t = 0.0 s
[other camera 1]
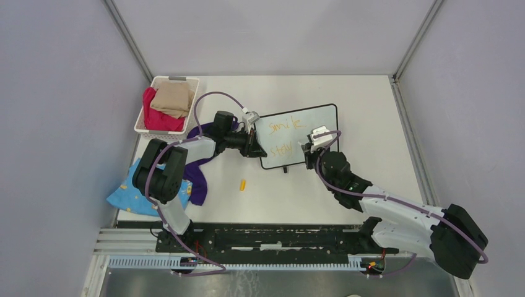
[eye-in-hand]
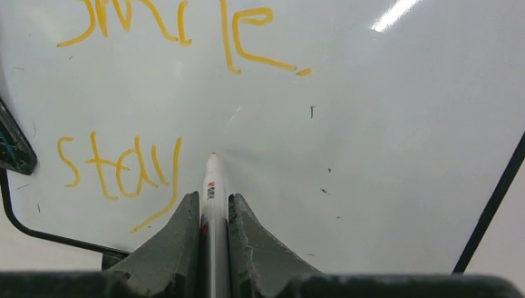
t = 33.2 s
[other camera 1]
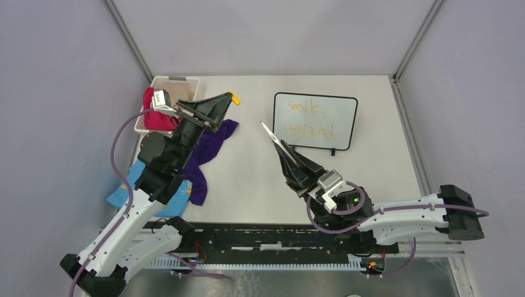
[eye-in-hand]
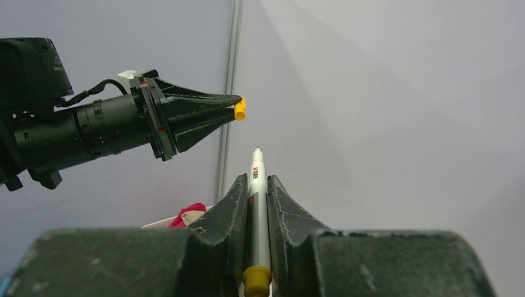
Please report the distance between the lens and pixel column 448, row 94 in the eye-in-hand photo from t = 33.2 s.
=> approximately 62.1 cm
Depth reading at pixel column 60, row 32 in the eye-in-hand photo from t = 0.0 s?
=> approximately 22.9 cm
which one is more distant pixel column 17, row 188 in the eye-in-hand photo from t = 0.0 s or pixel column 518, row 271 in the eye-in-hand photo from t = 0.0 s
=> pixel column 518, row 271 in the eye-in-hand photo from t = 0.0 s
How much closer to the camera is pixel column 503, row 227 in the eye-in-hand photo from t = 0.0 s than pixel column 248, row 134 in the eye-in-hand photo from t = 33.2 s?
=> 62.8 cm
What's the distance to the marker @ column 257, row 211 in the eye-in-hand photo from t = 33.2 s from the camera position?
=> approximately 9.3 cm
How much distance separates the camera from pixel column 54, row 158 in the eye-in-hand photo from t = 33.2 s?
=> approximately 24.9 cm
